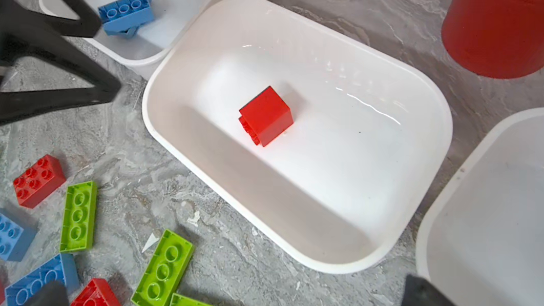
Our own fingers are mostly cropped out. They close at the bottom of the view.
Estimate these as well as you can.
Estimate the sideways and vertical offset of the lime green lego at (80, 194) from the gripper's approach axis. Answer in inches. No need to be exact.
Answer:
Left by 7 inches, down by 6 inches
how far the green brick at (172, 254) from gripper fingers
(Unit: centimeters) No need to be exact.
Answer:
Around 25 centimeters
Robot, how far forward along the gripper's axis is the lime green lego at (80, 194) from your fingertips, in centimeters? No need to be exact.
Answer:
Around 23 centimeters
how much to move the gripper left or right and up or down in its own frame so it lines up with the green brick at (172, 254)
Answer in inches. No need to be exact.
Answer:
Left by 2 inches, down by 7 inches
